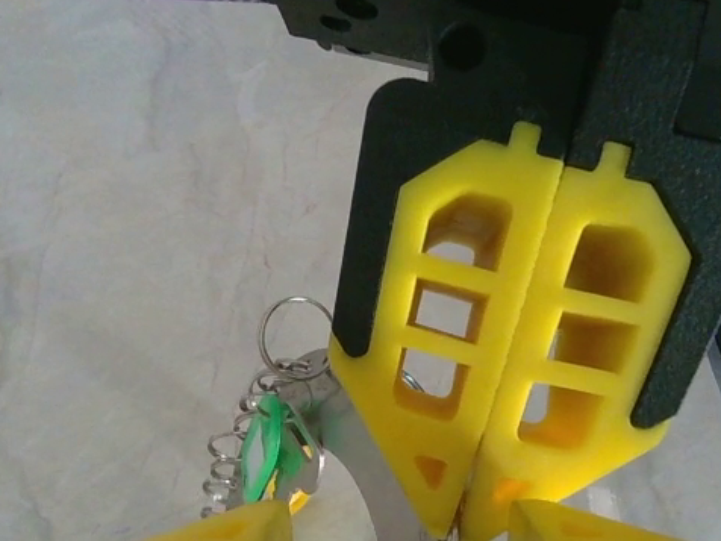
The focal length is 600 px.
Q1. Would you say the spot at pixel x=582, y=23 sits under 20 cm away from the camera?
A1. yep

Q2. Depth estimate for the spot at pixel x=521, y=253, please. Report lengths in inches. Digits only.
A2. 3.1

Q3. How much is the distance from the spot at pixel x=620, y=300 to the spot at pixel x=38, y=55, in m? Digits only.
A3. 0.532

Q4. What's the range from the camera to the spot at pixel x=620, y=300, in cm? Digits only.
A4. 7.8

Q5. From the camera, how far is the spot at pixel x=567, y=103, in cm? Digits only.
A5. 7.6

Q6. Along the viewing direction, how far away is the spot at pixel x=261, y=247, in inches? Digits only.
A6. 14.2

